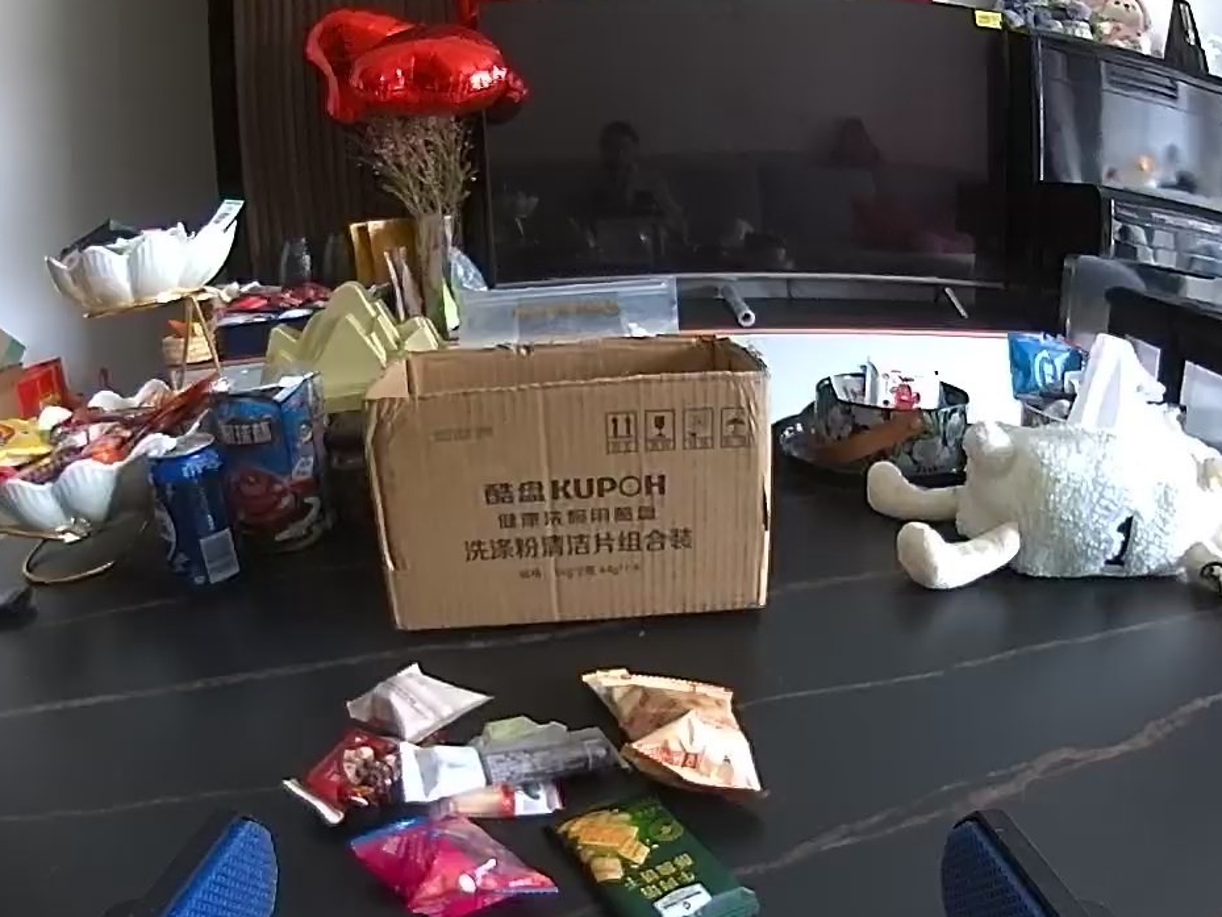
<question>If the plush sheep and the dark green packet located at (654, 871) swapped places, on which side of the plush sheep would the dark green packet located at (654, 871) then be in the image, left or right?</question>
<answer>right</answer>
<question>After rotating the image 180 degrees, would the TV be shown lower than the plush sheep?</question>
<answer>yes</answer>
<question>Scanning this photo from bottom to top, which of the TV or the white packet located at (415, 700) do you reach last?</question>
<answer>the TV</answer>
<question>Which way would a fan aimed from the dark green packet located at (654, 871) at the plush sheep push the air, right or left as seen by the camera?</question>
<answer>right</answer>
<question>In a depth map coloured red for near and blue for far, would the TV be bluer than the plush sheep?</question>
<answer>yes</answer>
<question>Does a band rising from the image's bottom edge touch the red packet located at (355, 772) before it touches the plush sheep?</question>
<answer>yes</answer>
